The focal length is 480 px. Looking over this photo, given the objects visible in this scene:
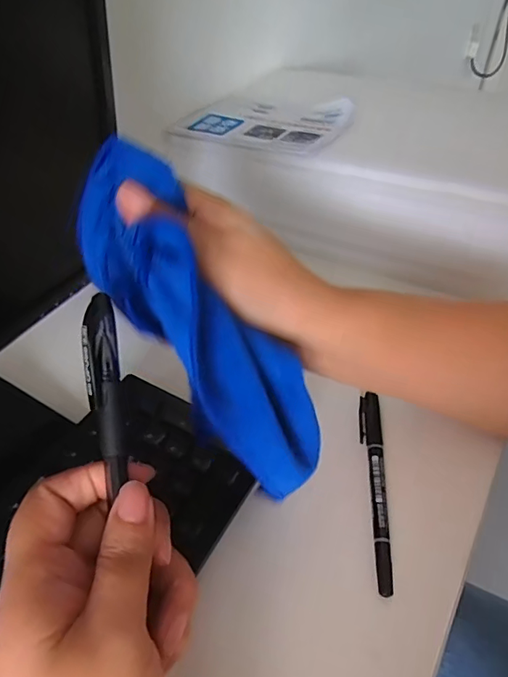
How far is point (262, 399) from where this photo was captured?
21.8 centimetres

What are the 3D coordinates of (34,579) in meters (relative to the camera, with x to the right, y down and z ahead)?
(-0.077, 0.084, 0.167)

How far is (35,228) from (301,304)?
27.4cm

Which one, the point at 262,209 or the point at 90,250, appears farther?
the point at 262,209

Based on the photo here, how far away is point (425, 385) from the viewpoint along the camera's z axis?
285 millimetres

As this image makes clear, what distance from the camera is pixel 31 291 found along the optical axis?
16.66 inches

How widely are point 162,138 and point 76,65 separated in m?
0.185

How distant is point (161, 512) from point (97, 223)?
0.135m

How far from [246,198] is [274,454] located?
1.074ft

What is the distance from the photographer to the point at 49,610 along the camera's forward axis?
0.528 ft

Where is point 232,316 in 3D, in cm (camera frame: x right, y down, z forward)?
(-1.0, -1.0, 22.6)

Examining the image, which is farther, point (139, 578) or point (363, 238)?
point (363, 238)

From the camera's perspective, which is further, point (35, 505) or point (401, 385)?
point (401, 385)

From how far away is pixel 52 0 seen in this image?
0.930ft

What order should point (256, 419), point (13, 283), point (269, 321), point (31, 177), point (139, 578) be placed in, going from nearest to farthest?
point (139, 578), point (256, 419), point (269, 321), point (31, 177), point (13, 283)

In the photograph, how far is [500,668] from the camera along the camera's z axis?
0.383 meters

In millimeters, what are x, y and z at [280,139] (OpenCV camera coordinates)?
(26, -195, 470)

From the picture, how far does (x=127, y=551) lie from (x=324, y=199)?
0.351m

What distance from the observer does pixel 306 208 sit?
1.498 ft

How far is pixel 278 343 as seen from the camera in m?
0.238

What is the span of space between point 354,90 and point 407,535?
0.548 meters

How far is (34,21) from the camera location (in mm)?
300

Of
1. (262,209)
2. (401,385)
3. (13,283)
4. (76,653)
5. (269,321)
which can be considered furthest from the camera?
(262,209)
